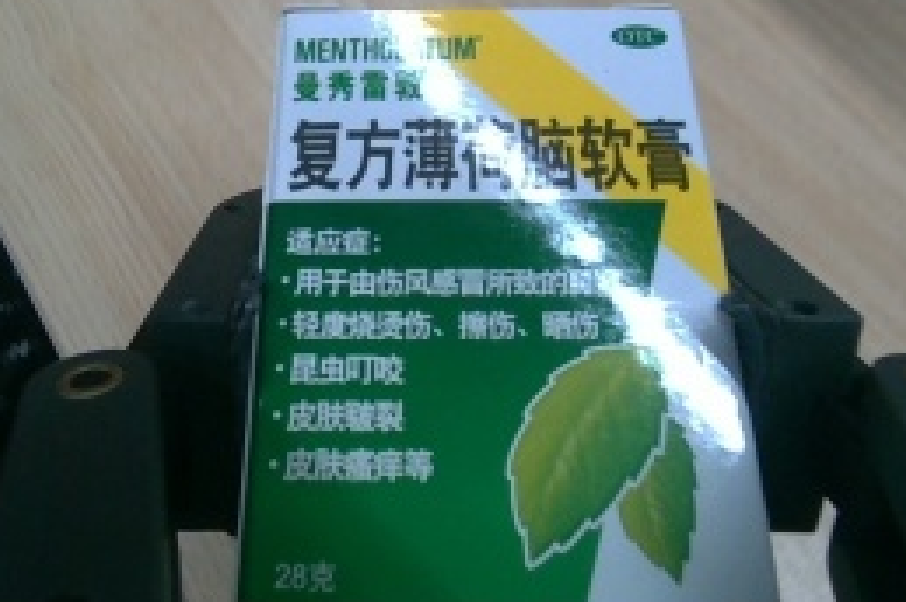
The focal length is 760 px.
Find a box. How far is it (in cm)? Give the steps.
Position in the image: (498, 460)
Opposite edges: (264, 309), (715, 309)
Apparent size = 715 - 264 = 451 px
True size ≈ 4.1 cm
Distance = focal length * true size / apparent size = 760 * 4.1 / 451 = 6.9 cm
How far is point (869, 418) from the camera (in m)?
0.064
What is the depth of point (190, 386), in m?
0.069
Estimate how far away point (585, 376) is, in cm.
6.6
